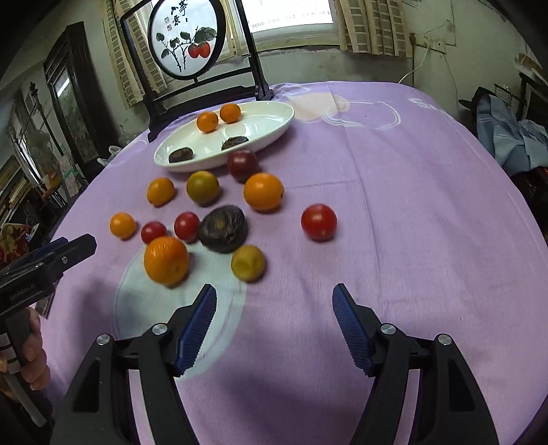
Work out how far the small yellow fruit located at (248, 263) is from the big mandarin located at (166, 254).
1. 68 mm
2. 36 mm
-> 1
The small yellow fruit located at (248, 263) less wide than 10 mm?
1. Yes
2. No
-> 2
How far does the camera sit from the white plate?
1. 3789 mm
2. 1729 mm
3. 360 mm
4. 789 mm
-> 3
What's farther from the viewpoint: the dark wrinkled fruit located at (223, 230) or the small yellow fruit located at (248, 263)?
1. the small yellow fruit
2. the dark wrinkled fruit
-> 2
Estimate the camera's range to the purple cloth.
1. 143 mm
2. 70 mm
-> 1
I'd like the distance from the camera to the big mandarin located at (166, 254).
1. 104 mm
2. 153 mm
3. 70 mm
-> 2
